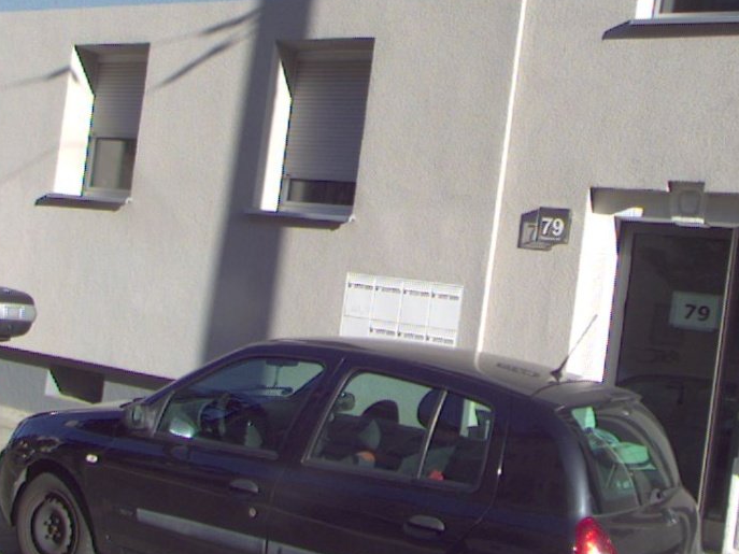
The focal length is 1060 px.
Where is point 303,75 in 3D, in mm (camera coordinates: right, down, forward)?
(-596, -1744, 9679)

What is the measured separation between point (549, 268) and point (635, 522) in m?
3.94

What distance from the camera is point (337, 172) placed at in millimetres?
9377

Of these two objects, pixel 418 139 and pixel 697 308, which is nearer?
pixel 697 308

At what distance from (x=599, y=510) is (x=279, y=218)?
220 inches

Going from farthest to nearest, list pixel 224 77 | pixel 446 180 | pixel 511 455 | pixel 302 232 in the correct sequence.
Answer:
pixel 224 77, pixel 302 232, pixel 446 180, pixel 511 455

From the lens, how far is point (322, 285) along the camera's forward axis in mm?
8939

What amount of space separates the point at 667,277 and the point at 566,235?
176cm

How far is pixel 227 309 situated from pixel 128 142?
8.67 ft

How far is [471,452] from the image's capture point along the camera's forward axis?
5.59 metres

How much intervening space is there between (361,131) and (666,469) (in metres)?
5.22

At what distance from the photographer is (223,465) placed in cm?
479

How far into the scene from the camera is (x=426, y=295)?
27.6 ft

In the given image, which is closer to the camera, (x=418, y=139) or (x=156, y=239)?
(x=418, y=139)

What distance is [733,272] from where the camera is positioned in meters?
9.07

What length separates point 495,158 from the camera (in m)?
8.22

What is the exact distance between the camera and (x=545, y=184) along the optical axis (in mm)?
8044

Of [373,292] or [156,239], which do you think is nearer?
[373,292]

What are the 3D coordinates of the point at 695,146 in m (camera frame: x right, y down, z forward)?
(2.28, -0.87, 7.51)

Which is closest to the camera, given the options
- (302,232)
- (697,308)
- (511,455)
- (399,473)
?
(511,455)

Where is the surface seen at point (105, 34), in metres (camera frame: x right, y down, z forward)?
(-2.59, -2.28, 10.50)

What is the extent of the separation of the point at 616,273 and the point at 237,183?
346 centimetres

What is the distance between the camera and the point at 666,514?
4.47 meters
